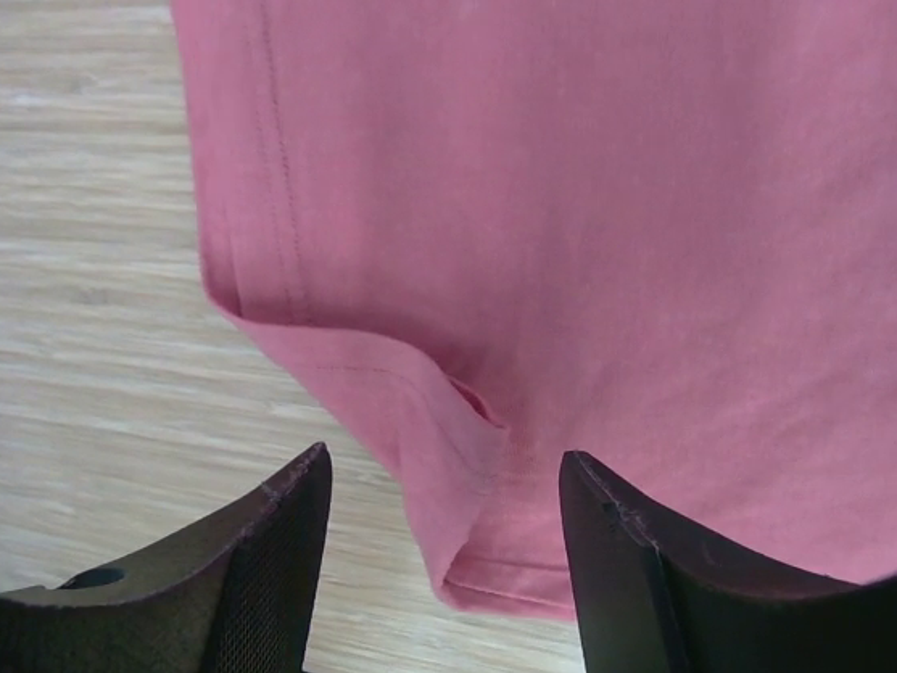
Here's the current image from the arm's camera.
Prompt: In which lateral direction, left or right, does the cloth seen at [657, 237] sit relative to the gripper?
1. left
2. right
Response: 2

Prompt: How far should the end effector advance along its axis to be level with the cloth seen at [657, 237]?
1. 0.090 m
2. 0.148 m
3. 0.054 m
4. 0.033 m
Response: 3

